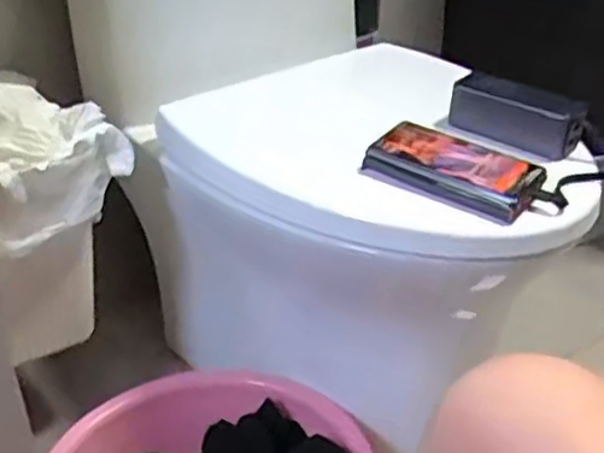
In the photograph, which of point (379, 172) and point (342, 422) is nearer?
point (379, 172)

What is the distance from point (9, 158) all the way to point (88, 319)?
241mm

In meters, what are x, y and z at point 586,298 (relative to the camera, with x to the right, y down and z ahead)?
(0.482, 0.122, 1.327)

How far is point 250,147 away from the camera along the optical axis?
1.10 meters

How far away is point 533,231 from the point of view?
2.229 ft

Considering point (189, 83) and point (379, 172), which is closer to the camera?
point (379, 172)

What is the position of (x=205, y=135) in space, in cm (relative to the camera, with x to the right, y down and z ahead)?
(-13.6, -12.8, 108.4)

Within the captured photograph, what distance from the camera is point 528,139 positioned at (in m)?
0.78

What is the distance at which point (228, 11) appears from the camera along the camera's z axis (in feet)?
3.82

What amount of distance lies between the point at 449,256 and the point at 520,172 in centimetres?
10.1

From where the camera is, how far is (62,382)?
1.08m

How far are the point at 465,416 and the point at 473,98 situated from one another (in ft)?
1.54

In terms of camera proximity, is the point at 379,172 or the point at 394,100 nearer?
the point at 379,172

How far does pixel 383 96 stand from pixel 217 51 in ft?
1.04

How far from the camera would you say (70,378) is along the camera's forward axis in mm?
1085

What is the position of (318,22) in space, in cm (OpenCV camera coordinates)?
(2.5, -30.4, 115.5)

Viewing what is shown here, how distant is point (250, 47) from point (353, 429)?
24.93 inches

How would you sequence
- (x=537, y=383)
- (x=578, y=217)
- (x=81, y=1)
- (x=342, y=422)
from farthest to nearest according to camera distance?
(x=81, y=1) > (x=342, y=422) > (x=578, y=217) > (x=537, y=383)

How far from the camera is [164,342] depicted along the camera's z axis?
1.12 metres

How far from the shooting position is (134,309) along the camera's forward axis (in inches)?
43.48

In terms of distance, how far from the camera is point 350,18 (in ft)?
3.74

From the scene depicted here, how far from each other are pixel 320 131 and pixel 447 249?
43.7 cm

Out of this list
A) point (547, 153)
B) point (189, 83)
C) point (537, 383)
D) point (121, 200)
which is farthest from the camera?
point (189, 83)
